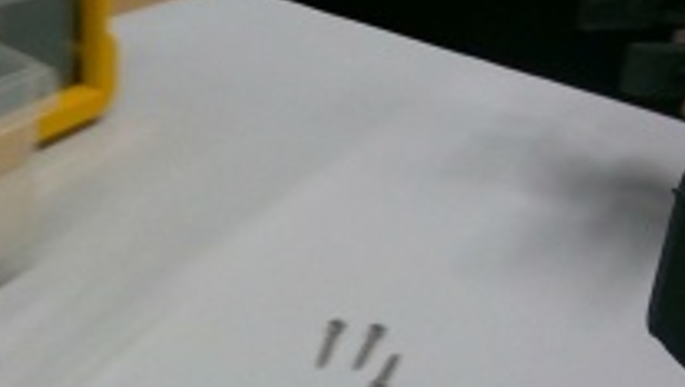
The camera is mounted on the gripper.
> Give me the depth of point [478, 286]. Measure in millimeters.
361 mm
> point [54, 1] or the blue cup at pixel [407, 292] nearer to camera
not visible
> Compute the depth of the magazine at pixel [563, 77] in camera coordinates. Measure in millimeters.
not in view
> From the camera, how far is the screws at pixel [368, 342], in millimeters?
313 mm
